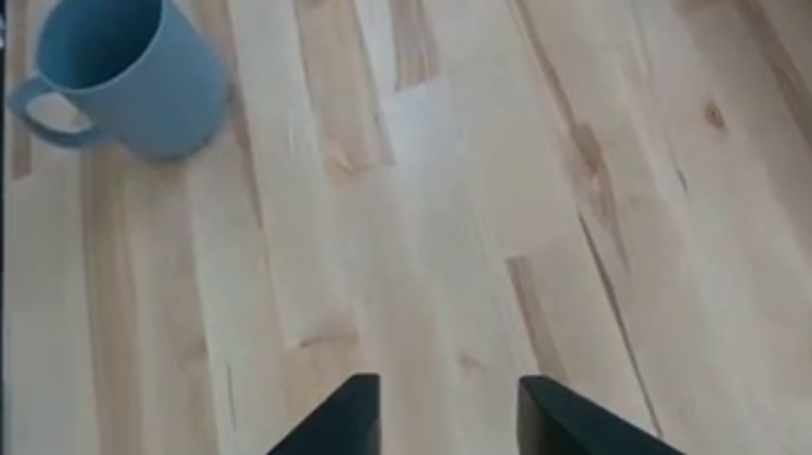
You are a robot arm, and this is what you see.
The forward offset of the grey-blue mug from the gripper's fingertips along the tool axis is 15.4 inches.
The side of the gripper that the grey-blue mug is on is the left.
On the wrist cam picture, the grey-blue mug is away from where the fingers aim, vertically, by 1.5 inches up.
